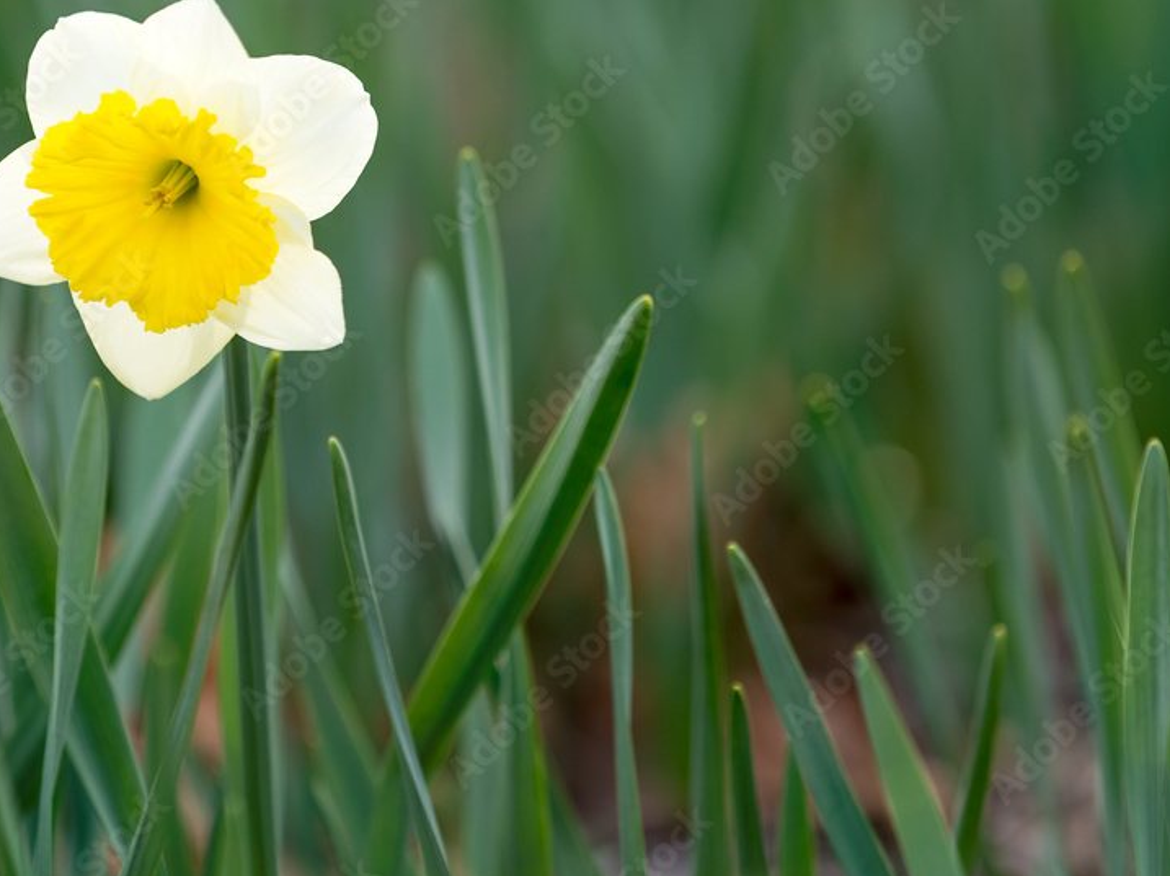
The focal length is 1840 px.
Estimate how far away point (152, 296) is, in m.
0.350
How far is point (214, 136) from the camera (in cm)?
35.1
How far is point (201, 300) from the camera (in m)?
0.345
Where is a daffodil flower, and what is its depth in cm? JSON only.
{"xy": [173, 190], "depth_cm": 36.7}
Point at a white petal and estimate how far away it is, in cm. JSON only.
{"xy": [310, 129], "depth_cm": 34.9}
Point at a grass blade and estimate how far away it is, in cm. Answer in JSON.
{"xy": [38, 583], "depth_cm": 39.5}
